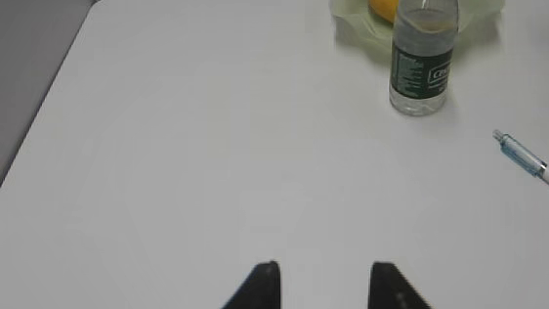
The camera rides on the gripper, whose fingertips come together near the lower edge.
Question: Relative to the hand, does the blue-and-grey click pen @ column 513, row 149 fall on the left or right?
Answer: Right.

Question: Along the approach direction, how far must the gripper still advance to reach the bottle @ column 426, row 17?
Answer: 34.3 cm.

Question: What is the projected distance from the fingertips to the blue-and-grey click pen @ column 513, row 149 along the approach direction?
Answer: 33.2 cm.

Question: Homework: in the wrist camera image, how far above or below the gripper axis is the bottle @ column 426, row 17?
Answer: Up: 4.5 cm.

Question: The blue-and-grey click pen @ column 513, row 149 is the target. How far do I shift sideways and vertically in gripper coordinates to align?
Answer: Right: 18.5 cm / down: 7.3 cm.

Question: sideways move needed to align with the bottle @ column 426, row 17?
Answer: Right: 9.5 cm.

